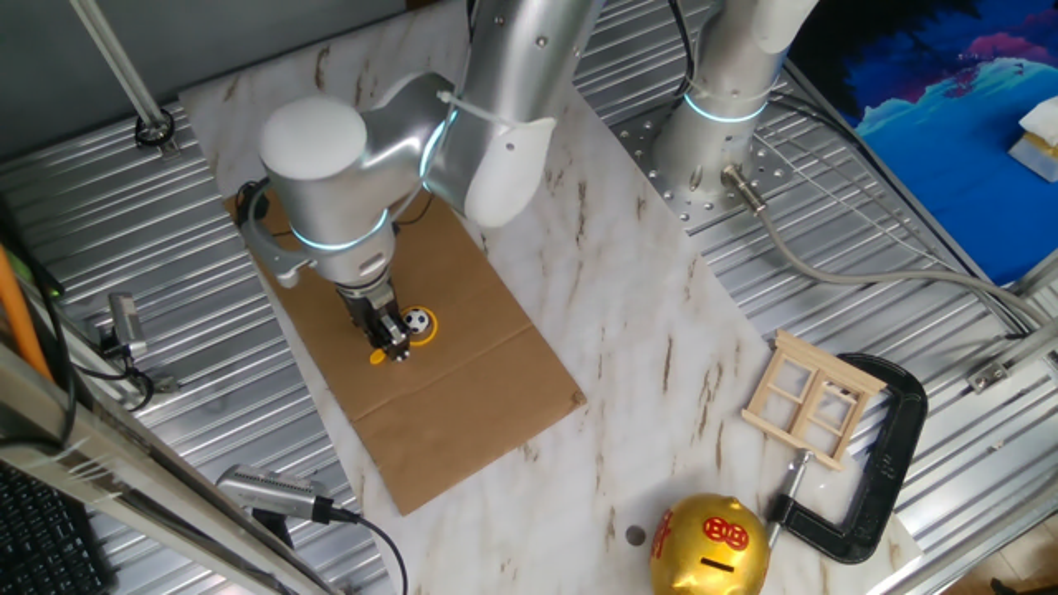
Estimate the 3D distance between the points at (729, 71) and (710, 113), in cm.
8.2
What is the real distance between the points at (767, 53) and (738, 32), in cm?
5.1
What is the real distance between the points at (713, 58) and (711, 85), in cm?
4.1
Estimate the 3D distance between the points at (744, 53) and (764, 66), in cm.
4.0
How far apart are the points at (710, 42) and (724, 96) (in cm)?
7.9
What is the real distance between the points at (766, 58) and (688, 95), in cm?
13.5
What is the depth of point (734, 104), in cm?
104.7
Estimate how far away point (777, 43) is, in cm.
95.6
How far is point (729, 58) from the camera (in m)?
0.984
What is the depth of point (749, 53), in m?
0.966
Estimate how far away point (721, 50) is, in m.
0.984
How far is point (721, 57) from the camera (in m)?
0.991
